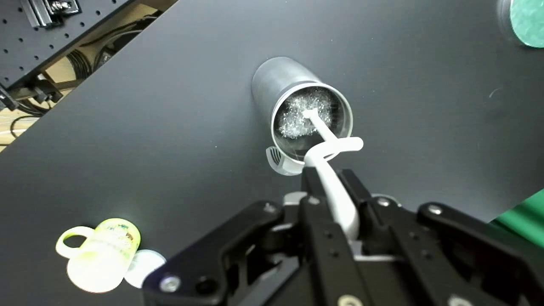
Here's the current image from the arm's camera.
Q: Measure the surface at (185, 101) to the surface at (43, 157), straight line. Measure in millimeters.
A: 264 millimeters
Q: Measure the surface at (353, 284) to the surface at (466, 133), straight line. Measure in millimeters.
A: 626 millimeters
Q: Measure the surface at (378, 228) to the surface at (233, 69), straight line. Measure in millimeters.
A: 447 millimeters
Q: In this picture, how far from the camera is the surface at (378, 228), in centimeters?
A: 11.1 centimeters
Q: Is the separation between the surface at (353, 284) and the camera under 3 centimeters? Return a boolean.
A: false
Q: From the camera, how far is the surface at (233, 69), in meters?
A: 0.513 meters
